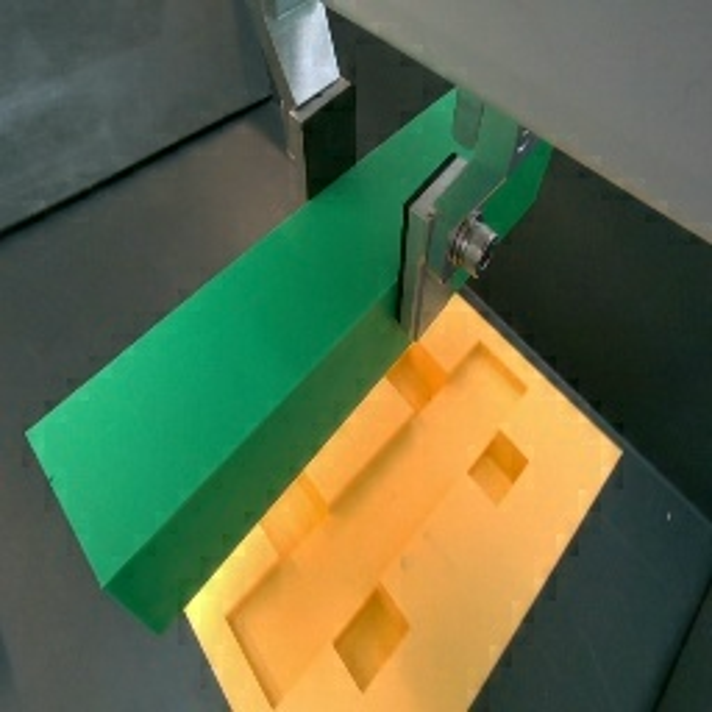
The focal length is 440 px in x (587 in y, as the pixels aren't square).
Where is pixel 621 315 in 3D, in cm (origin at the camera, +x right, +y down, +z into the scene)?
(19.2, -2.1, 30.2)

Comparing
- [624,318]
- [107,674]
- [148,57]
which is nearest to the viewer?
[107,674]

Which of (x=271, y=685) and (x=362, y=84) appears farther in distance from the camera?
(x=362, y=84)

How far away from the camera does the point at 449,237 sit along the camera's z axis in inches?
4.46

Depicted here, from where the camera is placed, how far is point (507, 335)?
1.218 feet

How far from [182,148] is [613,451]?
1.498 feet

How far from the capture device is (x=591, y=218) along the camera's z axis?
0.298m

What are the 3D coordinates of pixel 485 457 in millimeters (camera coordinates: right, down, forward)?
(90, 50, 284)

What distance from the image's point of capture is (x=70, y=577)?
10.50 inches

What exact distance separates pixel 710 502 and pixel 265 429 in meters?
0.336

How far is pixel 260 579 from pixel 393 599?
68 millimetres

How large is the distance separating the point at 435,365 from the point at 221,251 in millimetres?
223

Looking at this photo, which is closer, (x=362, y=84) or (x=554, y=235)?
(x=554, y=235)

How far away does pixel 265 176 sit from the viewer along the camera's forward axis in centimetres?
45.6

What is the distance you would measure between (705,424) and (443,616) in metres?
0.210

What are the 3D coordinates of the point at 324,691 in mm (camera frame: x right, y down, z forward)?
(-11, 116, 198)

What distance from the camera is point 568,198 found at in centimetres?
30.5

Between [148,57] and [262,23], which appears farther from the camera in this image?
[148,57]

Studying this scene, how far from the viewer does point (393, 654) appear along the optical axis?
0.206m

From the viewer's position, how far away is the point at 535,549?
231 mm

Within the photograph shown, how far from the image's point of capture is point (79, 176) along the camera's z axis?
0.423 meters

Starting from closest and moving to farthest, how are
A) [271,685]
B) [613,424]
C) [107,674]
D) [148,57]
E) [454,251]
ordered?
[454,251]
[271,685]
[107,674]
[613,424]
[148,57]

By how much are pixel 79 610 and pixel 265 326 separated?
0.773 ft
